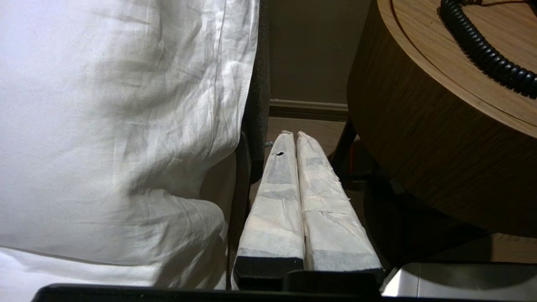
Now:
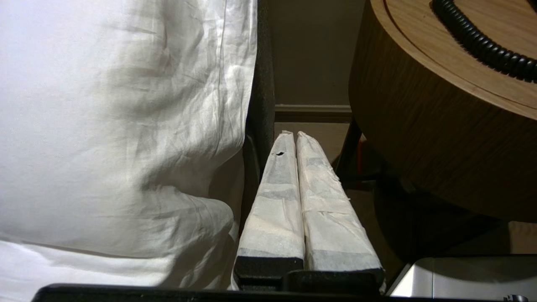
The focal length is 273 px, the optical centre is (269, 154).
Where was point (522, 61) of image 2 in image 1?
[529, 77]
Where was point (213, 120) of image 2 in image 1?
[208, 120]
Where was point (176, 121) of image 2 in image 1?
[169, 120]
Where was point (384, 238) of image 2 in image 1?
[372, 238]
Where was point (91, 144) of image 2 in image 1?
[74, 144]
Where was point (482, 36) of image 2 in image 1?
[490, 48]
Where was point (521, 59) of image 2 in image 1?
[528, 75]
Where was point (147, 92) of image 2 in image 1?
[138, 88]
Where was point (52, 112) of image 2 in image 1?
[31, 106]
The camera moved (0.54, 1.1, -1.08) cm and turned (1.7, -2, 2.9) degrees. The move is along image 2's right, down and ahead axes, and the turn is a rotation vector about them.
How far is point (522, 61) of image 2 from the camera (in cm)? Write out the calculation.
In image 1: (529, 77)
Lens distortion: small
Corrected for the turn = (529, 77) rotated by (-1.7, 2, -2.9) degrees = (541, 70)
Shift in x = 541 - 522 = 19 px
Pixels from centre = 541 - 269 = 272 px
Depth = (focal length * move right - pixels from centre * move ahead) / shift = (273 * 0.54 - 272 * (-1.08)) / 19 = (147.42 - (-293.76)) / 19 = 441.18 / 19 = 23.2 cm
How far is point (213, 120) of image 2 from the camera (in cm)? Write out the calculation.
In image 1: (208, 120)
Lens distortion: small
Corrected for the turn = (208, 120) rotated by (-1.7, 2, -2.9) degrees = (217, 131)
Shift in y = 131 - 120 = 11 px
Pixels from centre = 131 - 154 = -23 px
Depth = (focal length * move down - pixels from centre * move ahead) / shift = (273 * 1.1 - (-23) * (-1.08)) / 11 = (300.3 - 24.84) / 11 = 275.46 / 11 = 25.0 cm
